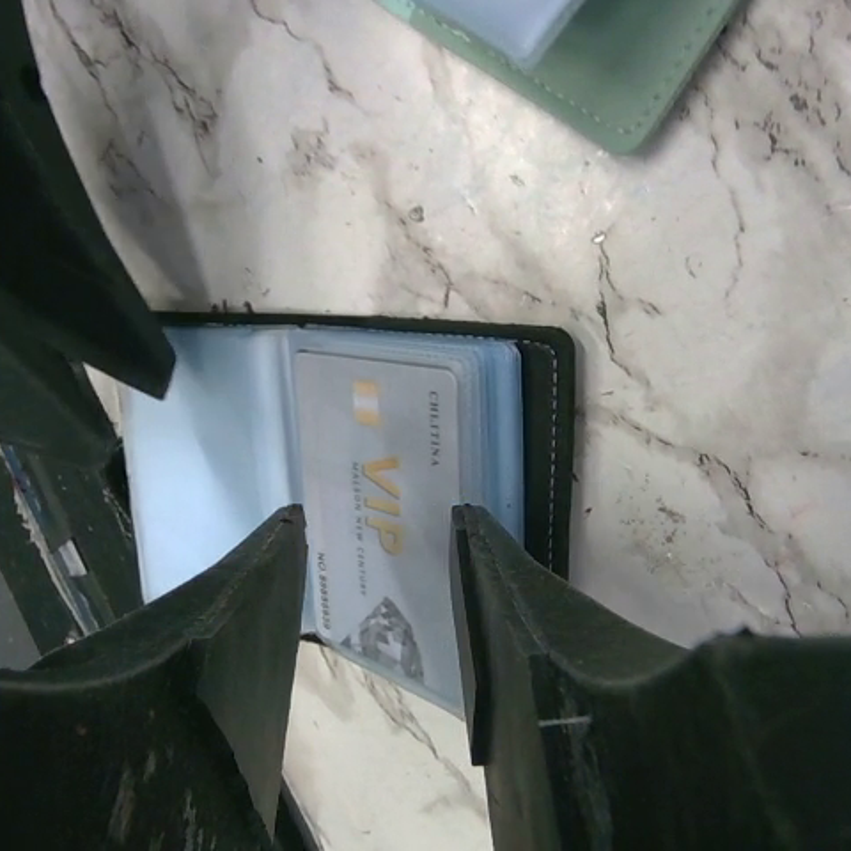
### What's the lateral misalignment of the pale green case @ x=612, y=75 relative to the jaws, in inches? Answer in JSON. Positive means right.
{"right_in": 1.7}

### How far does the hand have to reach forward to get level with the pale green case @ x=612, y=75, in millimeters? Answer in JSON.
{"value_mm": 51}

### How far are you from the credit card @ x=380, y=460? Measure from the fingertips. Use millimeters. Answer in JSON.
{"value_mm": 28}

